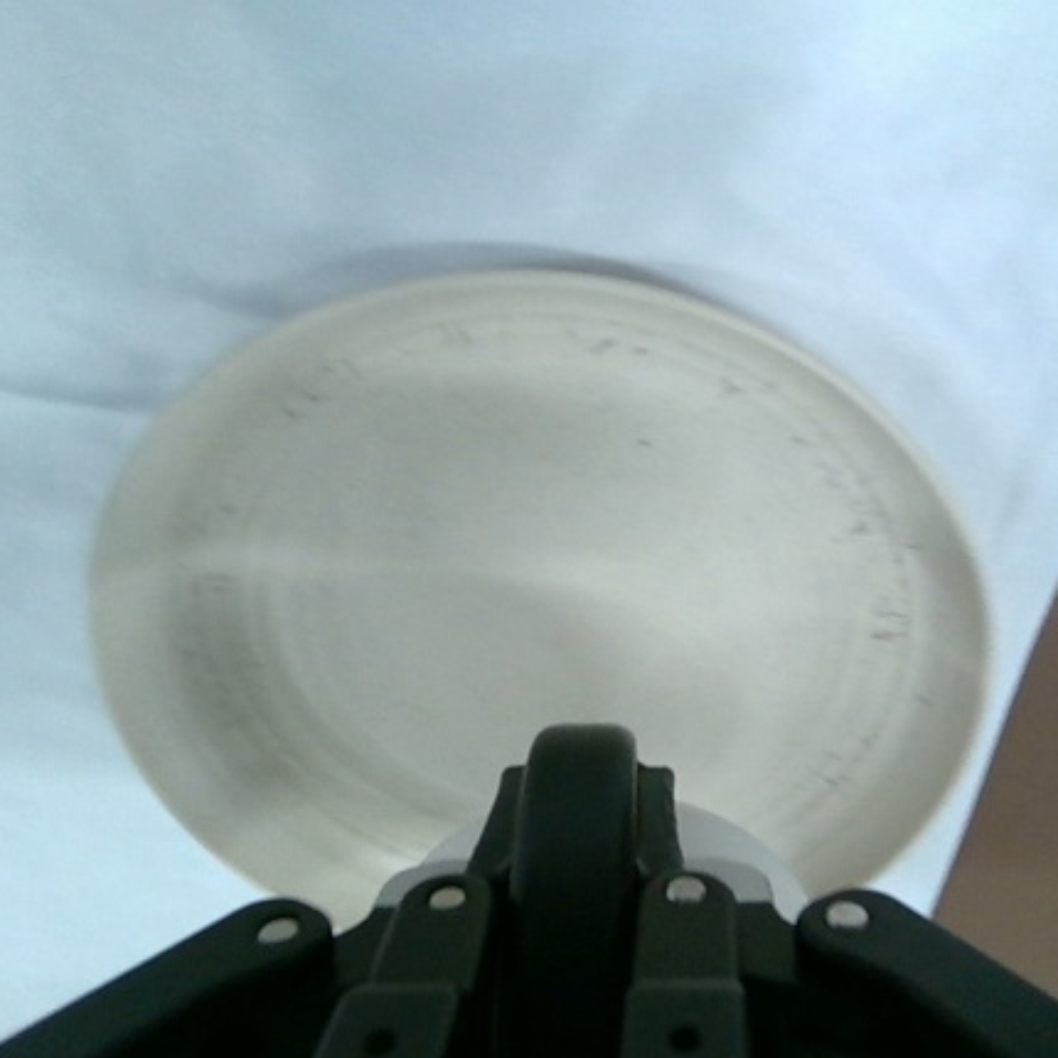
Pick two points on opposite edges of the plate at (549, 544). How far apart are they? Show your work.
Real size ≈ 22.4 cm
Edge pixels: (90, 614), (972, 561)
Size in the image = √((972 − 90)² + (614 − 561)²) = 884 px
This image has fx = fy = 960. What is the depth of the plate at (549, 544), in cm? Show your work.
Distance from the camera = focal length × real size / size in the image = 960 × 22.4 / 884 = 24.3 cm
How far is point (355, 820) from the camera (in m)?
0.289
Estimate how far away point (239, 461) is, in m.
0.229
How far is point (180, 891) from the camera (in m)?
0.320
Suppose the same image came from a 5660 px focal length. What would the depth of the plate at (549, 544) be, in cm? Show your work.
Distance from the camera = focal length × real size / size in the image = 5660 × 22.4 / 884 = 143.4 cm
